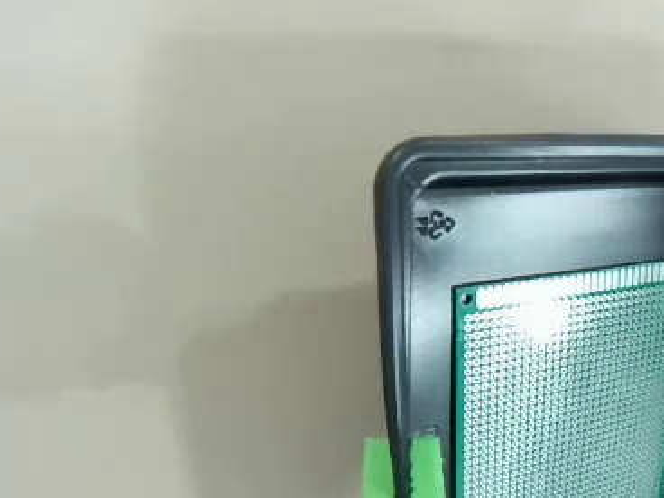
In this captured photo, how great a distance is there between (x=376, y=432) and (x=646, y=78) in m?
0.16

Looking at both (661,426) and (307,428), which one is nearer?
(661,426)

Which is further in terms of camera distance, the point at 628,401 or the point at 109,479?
the point at 109,479

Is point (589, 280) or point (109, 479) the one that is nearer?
point (589, 280)

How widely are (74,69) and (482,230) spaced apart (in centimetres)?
12.0

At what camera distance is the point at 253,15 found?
179 millimetres

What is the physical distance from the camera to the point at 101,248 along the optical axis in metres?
0.18

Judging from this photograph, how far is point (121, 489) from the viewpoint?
191 mm

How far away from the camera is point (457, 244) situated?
147mm

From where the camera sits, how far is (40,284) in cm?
17.7

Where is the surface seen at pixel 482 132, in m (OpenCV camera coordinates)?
(0.047, -0.037, 0.199)

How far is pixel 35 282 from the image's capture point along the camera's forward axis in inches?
6.95

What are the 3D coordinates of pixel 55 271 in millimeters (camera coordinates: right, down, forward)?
(-80, 6, 177)

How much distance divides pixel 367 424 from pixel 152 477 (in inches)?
2.82

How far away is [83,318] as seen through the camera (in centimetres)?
18.1

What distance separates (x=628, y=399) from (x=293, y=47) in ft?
0.46

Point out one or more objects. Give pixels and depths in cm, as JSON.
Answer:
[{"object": "BCB", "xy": [571, 406], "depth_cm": 16.2}]

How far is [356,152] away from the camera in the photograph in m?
0.19
